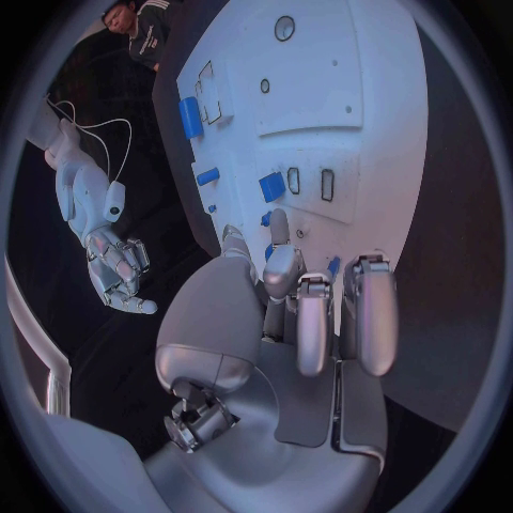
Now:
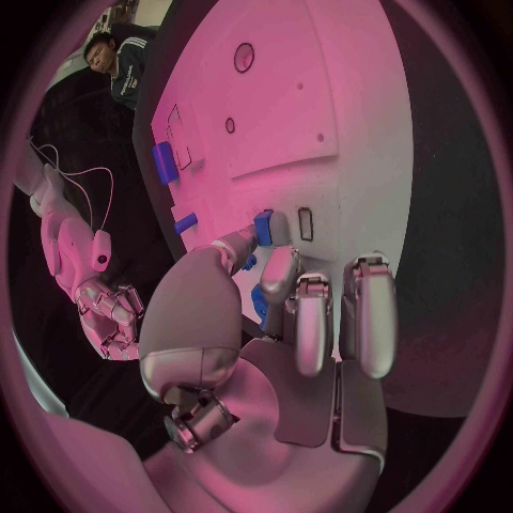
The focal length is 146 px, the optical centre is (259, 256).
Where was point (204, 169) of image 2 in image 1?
[232, 125]
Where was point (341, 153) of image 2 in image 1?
[365, 126]
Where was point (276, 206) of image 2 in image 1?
[301, 165]
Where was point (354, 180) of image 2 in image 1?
[374, 152]
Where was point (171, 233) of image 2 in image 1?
[187, 189]
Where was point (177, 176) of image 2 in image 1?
[202, 132]
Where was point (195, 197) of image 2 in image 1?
[219, 152]
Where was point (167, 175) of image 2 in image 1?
[192, 129]
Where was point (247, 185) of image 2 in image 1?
[275, 143]
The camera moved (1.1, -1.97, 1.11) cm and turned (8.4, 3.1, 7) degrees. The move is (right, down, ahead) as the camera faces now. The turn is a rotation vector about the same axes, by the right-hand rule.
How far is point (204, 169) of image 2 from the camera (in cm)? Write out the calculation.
In image 1: (232, 125)
Lens distortion: too large to triangulate
Estimated depth ≈ 17.3 cm
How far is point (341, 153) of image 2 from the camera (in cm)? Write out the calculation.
In image 1: (365, 126)
Lens distortion: too large to triangulate
Estimated depth ≈ 8.1 cm
